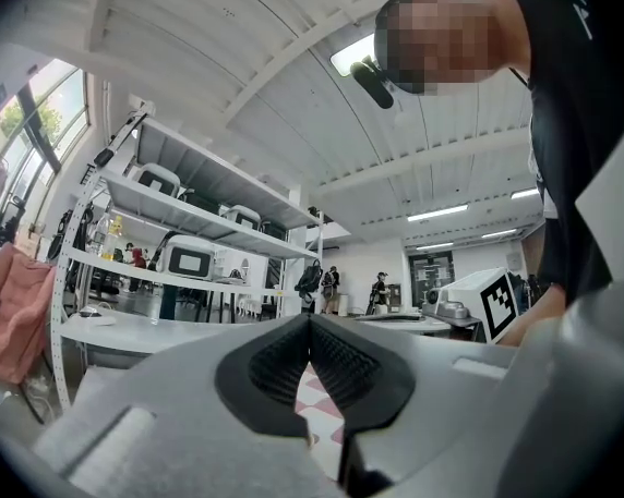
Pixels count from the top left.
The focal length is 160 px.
Measured from the camera, the spot at <398, 238> is 18 ft away.
In terms of distance to the camera, between the spot at <258, 154> and the spot at <391, 177> the larger belongs to the spot at <391, 177>.
From the spot at <358, 177> to the spot at <292, 192> it is 4 ft.
The actual distance between the spot at <391, 177> and the spot at <398, 238> is close to 11 ft.
